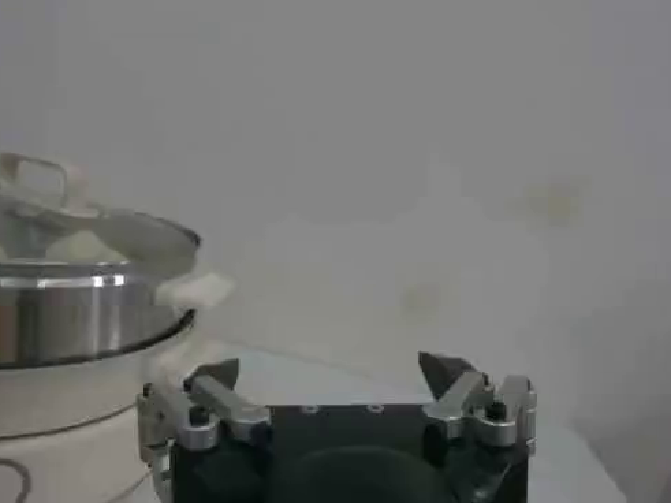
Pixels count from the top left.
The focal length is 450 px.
distance the surface at (429, 175) to the surface at (507, 265) - 6.8 in.
the surface at (52, 51) depth from viewpoint - 27.3 in.
the surface at (507, 265) z distance from camera - 25.8 in.
the surface at (429, 175) depth - 25.4 in.
depth to the surface at (275, 235) - 27.5 in.
the surface at (350, 189) depth estimate - 26.2 in.
the surface at (215, 222) depth value - 27.9 in.
